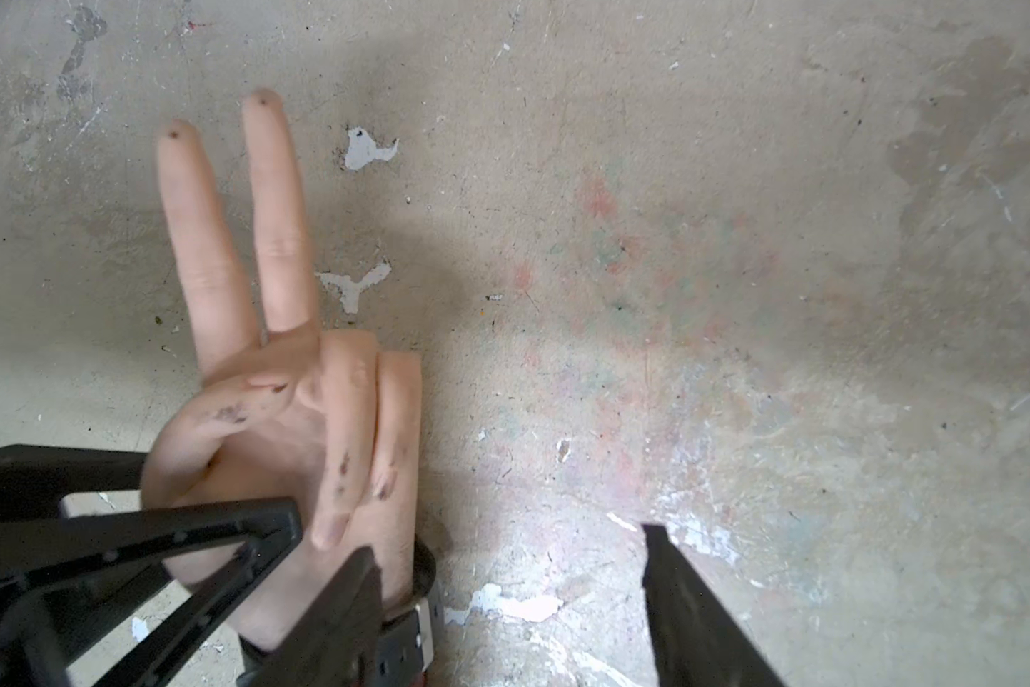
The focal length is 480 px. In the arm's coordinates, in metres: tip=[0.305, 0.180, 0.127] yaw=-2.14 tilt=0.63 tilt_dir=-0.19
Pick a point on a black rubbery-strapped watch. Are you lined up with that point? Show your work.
Black rubbery-strapped watch: at (406, 632)
Where the gripper would land if lowered vertically: (584, 456)
Gap right in the image ≈ -0.064 m
Gap up in the image ≈ -0.058 m
Image right, in the arm's axes = (cos(yaw), sin(yaw)) = (cos(-2.14), sin(-2.14)) = (-0.539, -0.842)
Image up, in the arm's axes = (-sin(yaw), cos(yaw)) = (0.842, -0.539)
Move = gap right × image right + gap up × image up = -0.064 × (-0.539, -0.842) + (-0.058) × (0.842, -0.539) = (-0.014, 0.085) m
New position = tip + move = (0.305, 0.180) + (-0.014, 0.085) = (0.291, 0.265) m
Length of the move = √((-0.014)² + 0.085²) = 0.086 m
Lined up (within 0.02 m)? 0.086 ≥ 0.02, so no
